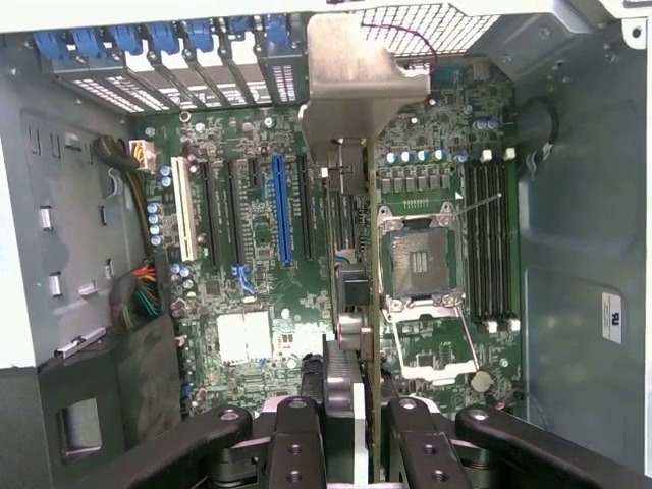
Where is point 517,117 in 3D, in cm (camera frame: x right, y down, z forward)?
(16.4, -11.2, 33.9)

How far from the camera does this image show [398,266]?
351 millimetres

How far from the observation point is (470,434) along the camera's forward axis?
95 millimetres

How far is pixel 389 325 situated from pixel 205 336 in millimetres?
163

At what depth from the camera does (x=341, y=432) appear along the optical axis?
0.351ft

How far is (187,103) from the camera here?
12.34 inches

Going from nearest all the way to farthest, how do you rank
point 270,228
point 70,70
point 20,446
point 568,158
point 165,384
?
point 20,446 < point 70,70 < point 568,158 < point 165,384 < point 270,228

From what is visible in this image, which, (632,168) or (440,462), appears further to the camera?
(632,168)

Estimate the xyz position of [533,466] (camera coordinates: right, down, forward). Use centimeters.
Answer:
(4.4, 4.6, 8.5)

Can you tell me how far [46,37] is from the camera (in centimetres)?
20.9

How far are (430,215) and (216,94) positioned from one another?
0.648 ft

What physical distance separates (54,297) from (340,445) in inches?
7.82

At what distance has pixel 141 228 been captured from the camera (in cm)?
34.0

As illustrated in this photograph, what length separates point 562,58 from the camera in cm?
24.7

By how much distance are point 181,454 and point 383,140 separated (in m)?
0.304

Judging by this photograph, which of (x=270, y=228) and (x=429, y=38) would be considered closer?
(x=429, y=38)

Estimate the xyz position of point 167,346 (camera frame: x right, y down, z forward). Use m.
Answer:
(-0.124, 0.077, 0.314)

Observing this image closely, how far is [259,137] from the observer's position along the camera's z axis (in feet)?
1.114

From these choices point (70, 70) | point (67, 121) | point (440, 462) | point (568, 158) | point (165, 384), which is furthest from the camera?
point (165, 384)

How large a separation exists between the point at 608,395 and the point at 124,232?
35.8cm

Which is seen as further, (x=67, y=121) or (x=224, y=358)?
(x=224, y=358)

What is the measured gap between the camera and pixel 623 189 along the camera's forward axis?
22.2cm

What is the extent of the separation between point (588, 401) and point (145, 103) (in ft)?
1.258
